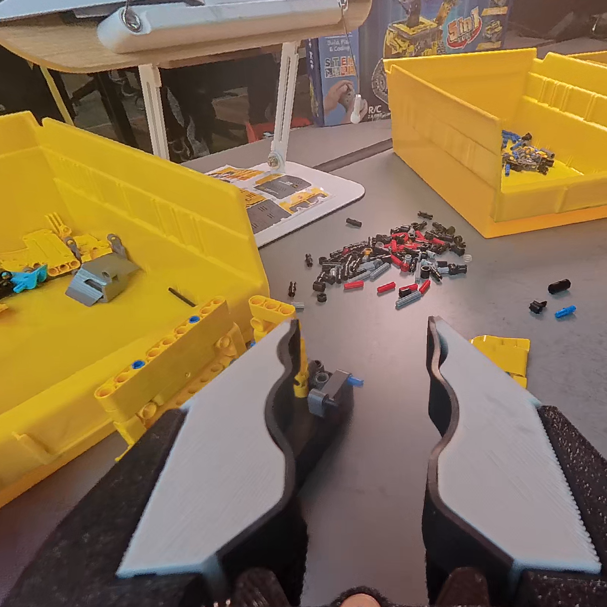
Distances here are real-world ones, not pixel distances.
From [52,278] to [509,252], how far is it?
39.1 cm

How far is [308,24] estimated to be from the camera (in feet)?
1.279

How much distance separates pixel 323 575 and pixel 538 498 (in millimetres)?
133

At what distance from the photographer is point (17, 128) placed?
405mm

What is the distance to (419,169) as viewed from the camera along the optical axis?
497 mm

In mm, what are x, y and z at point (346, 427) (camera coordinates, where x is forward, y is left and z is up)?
(221, -26, -72)

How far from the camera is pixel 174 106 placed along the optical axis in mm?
2415

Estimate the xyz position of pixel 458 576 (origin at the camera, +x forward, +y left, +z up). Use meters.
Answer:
(0.052, -0.023, -0.041)

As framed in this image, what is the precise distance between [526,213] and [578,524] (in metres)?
0.342

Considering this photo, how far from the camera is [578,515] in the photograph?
0.189 ft

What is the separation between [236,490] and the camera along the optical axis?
0.072 m

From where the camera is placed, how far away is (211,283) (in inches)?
11.83

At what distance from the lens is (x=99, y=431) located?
229 millimetres

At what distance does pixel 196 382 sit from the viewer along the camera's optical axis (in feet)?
0.690

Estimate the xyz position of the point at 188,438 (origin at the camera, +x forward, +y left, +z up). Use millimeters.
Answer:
(87, 23, -29)
